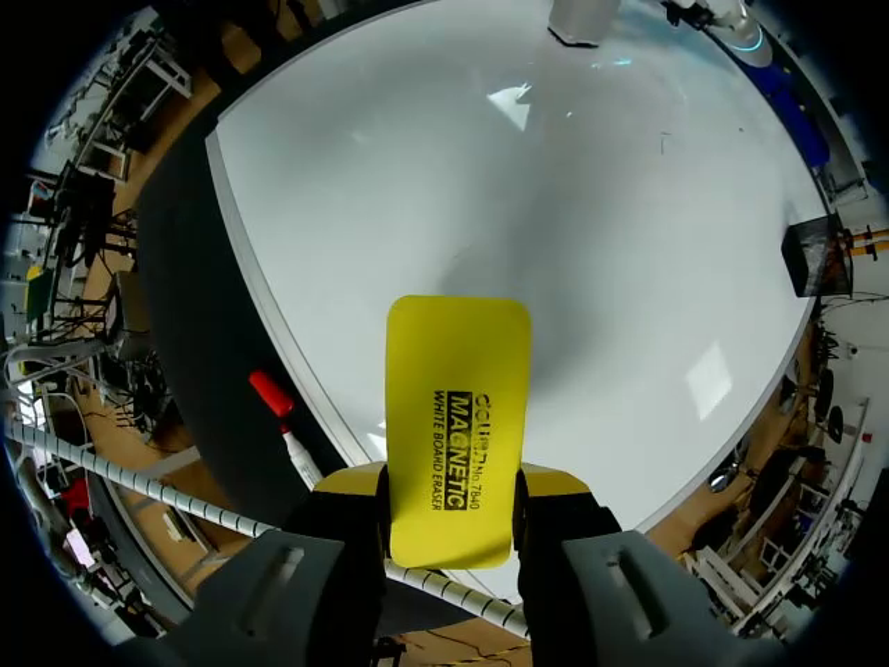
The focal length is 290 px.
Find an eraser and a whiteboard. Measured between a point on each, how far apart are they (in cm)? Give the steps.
Eraser: at (459, 418), depth ≈ 8.9 cm
Whiteboard: at (556, 209), depth ≈ 16.9 cm
Offset across the image ≈ 12.8 cm
Depth offset = 16.9 − 8.9 = 8.0 cm
Total distance = √(offset across the image² + depth offset²) = √(12.8² + 8.0²) = 15.1 cm
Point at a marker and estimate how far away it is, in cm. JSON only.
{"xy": [302, 460], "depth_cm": 17.9}
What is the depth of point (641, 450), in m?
0.171
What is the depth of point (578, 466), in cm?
17.4
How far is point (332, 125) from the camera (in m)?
0.173
